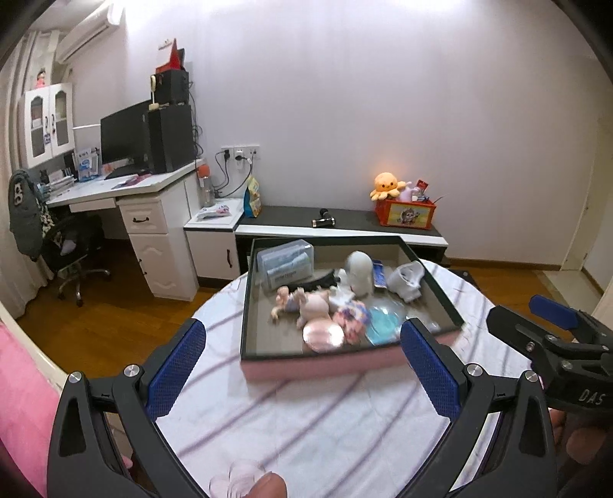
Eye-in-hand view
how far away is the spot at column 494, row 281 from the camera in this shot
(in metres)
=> 1.455 metres
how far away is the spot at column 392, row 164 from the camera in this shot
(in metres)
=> 1.297 metres
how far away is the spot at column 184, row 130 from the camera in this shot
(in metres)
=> 1.094 metres
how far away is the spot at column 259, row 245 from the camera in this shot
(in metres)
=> 0.406 metres
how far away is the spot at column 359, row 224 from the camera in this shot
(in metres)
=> 1.276 metres
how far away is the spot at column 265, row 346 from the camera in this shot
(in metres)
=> 0.286 metres
